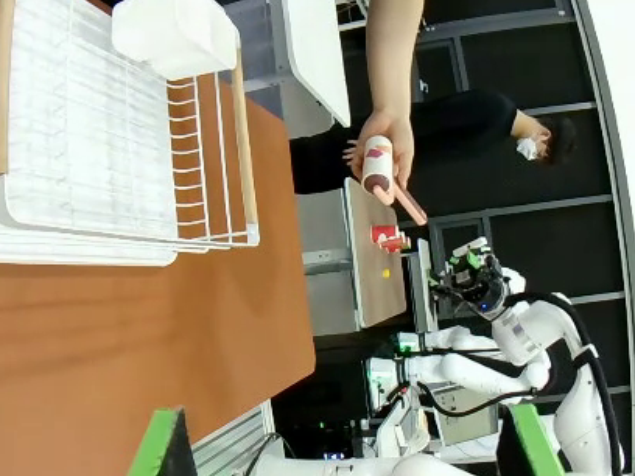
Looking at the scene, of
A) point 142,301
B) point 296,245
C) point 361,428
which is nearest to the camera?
point 142,301

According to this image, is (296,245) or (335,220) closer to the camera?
(296,245)

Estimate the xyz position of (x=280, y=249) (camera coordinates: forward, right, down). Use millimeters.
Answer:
(1192, -78, 24)

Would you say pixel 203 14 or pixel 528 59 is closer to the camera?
pixel 203 14

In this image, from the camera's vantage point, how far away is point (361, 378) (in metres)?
2.09

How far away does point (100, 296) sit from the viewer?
594mm

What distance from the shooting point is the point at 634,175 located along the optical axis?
3402mm

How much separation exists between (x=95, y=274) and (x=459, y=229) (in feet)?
11.83

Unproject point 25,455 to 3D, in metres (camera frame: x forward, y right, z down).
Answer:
(0.437, -0.266, 0.192)

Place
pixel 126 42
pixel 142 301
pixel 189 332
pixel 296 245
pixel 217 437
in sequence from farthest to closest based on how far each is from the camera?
pixel 296 245 > pixel 217 437 > pixel 189 332 > pixel 142 301 > pixel 126 42

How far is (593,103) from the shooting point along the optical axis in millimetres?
3693

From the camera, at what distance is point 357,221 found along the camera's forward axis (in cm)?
227.3

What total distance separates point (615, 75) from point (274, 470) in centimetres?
356.9

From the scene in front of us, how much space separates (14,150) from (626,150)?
3812mm

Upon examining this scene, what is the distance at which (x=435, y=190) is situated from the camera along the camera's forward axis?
13.142 ft

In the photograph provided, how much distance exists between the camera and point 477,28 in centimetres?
393.5

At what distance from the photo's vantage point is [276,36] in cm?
141.4

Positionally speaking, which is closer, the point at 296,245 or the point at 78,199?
the point at 78,199

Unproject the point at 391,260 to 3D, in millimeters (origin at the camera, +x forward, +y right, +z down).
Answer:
(2820, 371, 112)

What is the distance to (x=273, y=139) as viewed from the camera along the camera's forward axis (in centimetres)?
124.6

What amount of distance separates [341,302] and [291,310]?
1.17 meters

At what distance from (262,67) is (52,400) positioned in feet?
5.06

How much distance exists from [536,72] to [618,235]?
1.33 m
